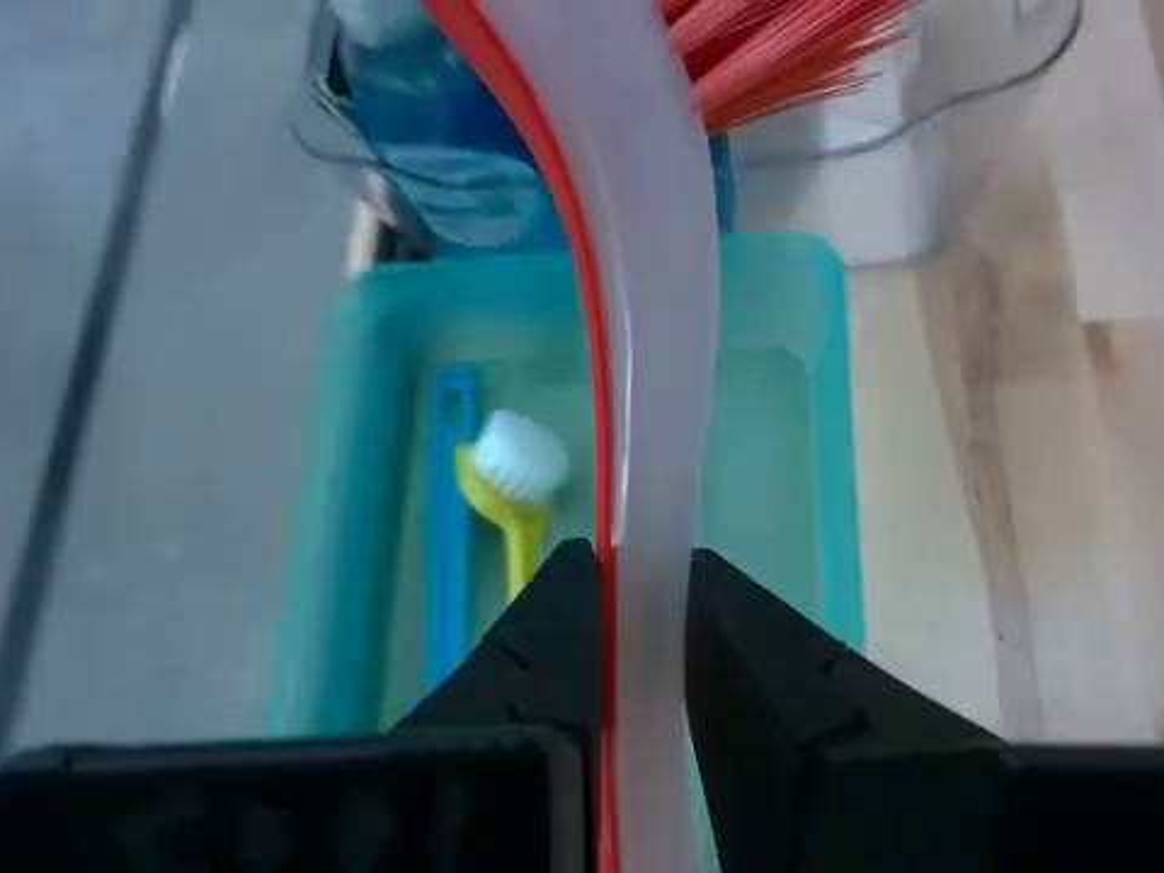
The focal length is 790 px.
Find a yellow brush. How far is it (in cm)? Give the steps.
Pixel: (510, 469)
Endpoints: (462, 490), (547, 518)
Size in the image = √((547 − 462)² + (518 − 490)²) = 89 px
Physical size ≈ 3.6 cm
Distance = focal length × physical size ÷ size in the image = 790 × 3.6 ÷ 89 = 32.0 cm
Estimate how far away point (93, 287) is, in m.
0.465
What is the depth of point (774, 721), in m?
0.067
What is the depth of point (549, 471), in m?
0.318
